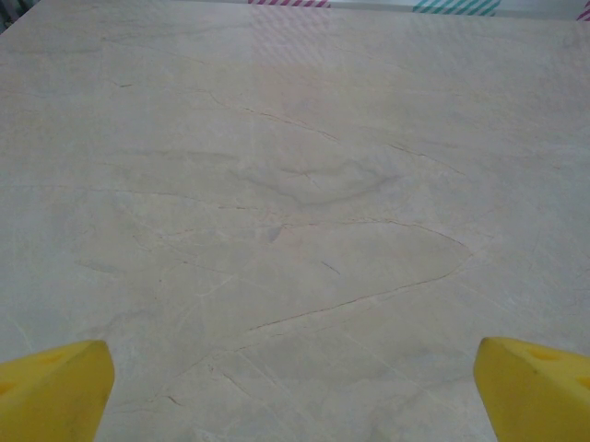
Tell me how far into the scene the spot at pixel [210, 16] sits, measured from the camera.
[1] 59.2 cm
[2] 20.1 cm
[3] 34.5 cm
3
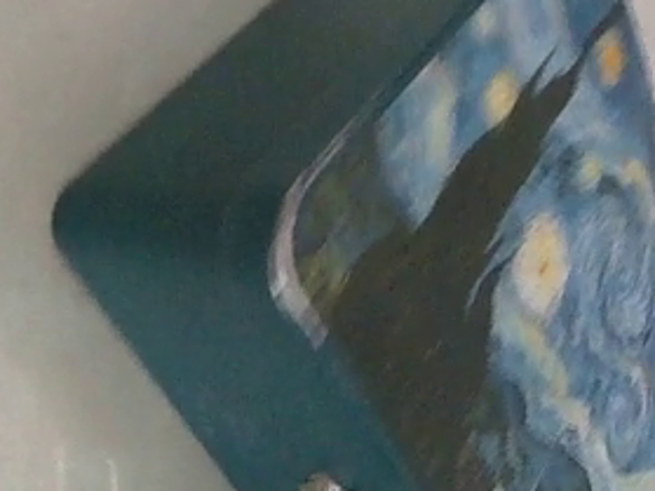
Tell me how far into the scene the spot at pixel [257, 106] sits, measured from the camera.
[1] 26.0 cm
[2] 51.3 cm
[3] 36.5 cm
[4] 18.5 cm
4
